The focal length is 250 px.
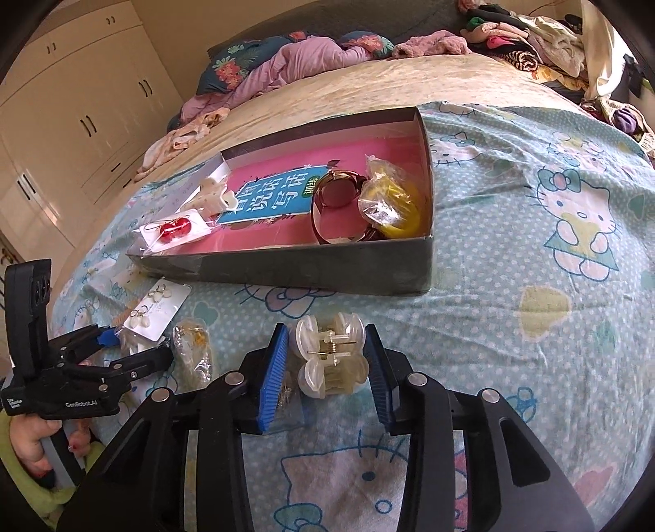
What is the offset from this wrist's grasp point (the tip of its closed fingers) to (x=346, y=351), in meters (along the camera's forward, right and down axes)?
(-0.024, 0.008, -0.001)

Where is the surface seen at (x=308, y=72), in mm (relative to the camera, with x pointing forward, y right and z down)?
(1070, -93, -1078)

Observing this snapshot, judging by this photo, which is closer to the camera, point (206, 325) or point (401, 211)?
point (401, 211)

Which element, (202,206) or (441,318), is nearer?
(441,318)

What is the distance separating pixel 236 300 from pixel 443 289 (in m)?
0.14

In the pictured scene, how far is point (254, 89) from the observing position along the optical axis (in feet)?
3.73

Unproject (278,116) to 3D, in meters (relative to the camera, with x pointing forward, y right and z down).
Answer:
(0.525, -0.114, -0.370)

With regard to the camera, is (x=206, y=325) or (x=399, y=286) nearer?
(x=399, y=286)

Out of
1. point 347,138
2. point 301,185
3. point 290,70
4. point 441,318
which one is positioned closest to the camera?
point 441,318

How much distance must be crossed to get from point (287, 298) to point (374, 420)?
9.1 centimetres

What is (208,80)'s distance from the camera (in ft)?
3.19

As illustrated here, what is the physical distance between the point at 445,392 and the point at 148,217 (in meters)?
0.50

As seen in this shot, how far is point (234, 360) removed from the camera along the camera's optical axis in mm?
147

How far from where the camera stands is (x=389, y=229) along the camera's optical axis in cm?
12.8

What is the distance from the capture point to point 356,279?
0.14m

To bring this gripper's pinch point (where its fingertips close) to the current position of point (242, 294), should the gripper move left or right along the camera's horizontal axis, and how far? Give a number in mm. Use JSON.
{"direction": "left", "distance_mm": 60}

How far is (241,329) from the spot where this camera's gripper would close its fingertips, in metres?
0.06

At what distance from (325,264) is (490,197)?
0.13 metres

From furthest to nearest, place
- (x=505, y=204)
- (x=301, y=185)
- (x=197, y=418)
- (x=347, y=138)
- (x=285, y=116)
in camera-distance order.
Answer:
(x=285, y=116) → (x=347, y=138) → (x=301, y=185) → (x=505, y=204) → (x=197, y=418)

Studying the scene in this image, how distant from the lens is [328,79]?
809 mm

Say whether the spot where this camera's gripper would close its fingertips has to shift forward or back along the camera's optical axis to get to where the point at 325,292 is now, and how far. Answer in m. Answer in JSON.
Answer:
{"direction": "forward", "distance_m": 0.026}

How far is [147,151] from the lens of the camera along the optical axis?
86.2 centimetres

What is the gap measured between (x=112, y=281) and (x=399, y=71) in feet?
3.00

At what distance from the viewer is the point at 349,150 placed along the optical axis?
0.879 ft

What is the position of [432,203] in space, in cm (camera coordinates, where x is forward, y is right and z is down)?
(11.6, 5.4, -3.3)

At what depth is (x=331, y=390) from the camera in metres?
0.10

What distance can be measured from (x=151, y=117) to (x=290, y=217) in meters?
2.77
